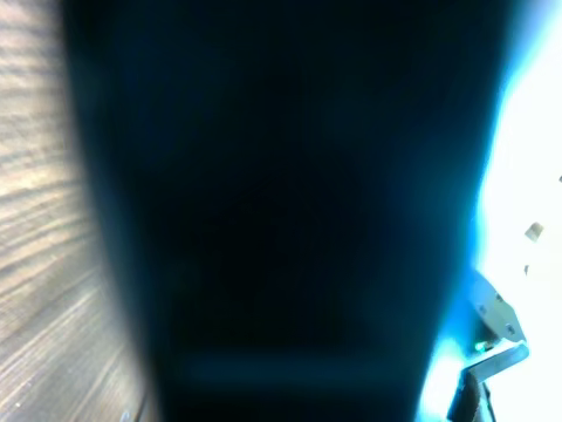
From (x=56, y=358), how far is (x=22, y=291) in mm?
61

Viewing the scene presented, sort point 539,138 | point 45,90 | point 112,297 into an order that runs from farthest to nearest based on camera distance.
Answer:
point 539,138 → point 112,297 → point 45,90

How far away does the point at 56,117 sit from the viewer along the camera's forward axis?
0.531 feet

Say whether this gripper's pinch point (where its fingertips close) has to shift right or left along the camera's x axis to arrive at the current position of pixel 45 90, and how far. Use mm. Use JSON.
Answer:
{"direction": "left", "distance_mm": 94}

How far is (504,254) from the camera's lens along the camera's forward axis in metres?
0.96

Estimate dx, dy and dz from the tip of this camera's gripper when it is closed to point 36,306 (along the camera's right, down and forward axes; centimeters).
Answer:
(-11.6, 1.1, 8.4)

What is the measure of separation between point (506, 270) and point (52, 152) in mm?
1079

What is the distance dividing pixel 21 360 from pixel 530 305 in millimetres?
1150

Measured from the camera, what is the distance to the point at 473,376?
0.26 m

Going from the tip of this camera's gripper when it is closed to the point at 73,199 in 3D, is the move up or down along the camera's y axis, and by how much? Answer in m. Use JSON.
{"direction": "up", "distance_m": 0.039}

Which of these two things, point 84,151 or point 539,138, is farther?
point 539,138

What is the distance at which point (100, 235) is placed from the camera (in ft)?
0.72

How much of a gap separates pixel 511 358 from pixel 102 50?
296 millimetres

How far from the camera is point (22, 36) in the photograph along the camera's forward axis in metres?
0.13

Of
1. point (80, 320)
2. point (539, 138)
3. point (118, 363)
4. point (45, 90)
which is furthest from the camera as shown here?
point (539, 138)

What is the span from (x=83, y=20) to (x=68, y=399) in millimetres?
211

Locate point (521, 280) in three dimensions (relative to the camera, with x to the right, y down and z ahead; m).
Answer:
(0.633, 0.183, 0.978)

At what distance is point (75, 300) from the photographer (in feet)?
0.70

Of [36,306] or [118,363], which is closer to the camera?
[36,306]

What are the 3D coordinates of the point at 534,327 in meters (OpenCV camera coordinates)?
(0.691, 0.318, 1.010)

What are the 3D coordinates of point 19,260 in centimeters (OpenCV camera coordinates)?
(-10.9, 2.1, 15.9)

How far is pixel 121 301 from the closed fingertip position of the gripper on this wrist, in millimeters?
204

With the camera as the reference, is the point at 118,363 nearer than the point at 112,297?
No

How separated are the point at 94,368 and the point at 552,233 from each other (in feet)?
3.45

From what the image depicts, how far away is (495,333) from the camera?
0.23 meters

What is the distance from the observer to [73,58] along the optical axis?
16.2 centimetres

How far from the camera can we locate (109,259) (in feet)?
0.77
